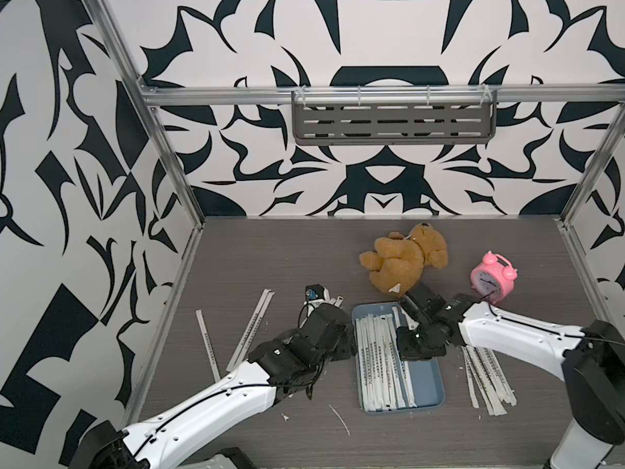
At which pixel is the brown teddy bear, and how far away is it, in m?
(397, 262), 0.976 m
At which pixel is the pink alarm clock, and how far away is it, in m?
(493, 280), 0.993 m
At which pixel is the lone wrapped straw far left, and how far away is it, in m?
(200, 318), 1.002 m
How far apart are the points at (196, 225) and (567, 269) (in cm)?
115.1
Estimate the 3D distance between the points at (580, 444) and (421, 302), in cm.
31.9
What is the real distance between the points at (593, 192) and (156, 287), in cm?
127.6
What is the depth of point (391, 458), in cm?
80.3
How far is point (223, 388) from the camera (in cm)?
50.6
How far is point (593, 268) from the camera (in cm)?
116.7
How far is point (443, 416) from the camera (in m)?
0.849
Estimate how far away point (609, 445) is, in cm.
48.8
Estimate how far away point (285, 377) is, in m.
0.550
